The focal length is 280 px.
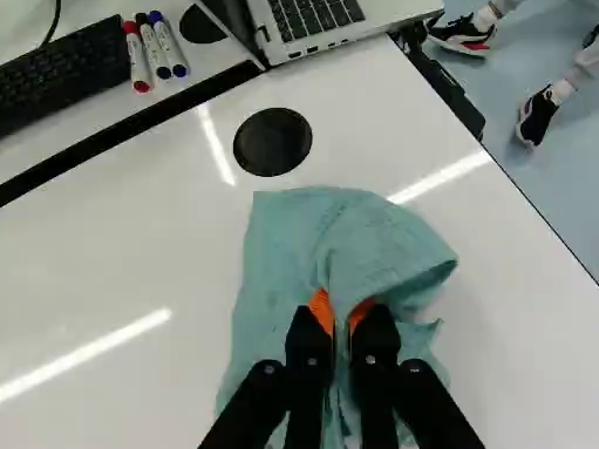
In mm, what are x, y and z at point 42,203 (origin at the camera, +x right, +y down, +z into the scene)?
(-291, -22, 361)

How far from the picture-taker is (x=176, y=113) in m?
0.38

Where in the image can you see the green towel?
(276,256)

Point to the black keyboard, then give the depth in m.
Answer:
(48, 88), 0.389 m

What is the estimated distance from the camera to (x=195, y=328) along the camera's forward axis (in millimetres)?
268

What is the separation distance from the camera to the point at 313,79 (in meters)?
0.35

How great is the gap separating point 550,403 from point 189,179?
15.72 inches

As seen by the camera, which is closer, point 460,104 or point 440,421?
point 440,421

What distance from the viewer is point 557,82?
0.99 meters

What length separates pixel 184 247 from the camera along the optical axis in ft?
0.99

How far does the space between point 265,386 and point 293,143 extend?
262 millimetres

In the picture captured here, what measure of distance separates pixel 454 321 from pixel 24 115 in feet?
1.80

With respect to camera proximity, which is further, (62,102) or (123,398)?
(62,102)

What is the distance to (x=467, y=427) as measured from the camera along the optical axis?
86 mm

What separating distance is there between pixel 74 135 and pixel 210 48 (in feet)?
0.65

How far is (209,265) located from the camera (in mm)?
290

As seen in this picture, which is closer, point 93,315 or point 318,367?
point 318,367

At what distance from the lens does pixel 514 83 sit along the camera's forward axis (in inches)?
47.37

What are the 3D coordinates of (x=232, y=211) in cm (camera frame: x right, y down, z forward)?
(-6.8, -1.2, 30.9)
